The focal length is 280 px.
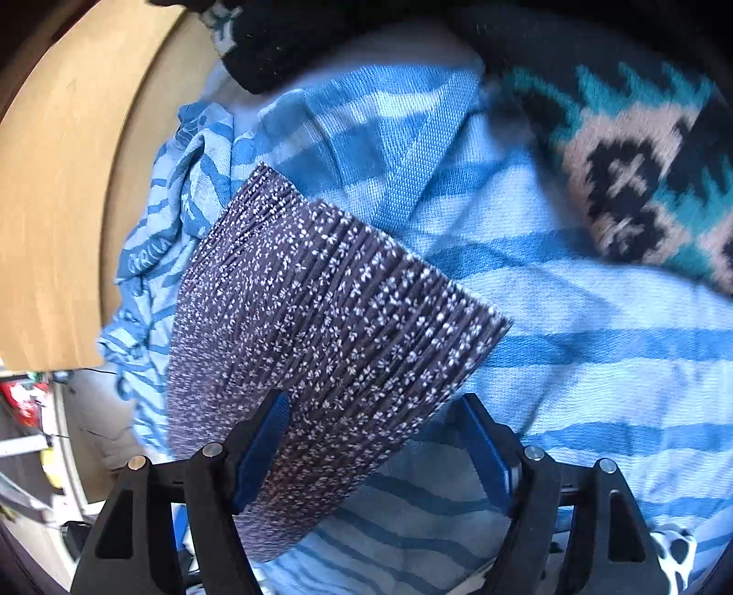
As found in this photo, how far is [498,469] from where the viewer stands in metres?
0.064

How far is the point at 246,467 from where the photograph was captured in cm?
6.7

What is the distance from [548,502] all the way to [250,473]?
0.265ft

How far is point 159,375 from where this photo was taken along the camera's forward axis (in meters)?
0.362

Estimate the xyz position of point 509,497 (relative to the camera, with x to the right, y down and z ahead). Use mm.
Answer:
(37, 49, 54)

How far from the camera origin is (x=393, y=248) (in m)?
0.097

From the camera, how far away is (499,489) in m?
0.060

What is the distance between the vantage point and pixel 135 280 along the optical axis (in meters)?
0.339

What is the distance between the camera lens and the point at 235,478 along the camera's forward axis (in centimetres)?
6.0

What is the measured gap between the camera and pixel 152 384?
0.367 meters

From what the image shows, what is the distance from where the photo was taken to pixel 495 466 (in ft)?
0.215

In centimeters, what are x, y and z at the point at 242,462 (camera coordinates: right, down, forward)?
(-3.5, 4.3, 6.6)

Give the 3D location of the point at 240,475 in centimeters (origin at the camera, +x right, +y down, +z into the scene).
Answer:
(-3.5, 4.5, 6.2)
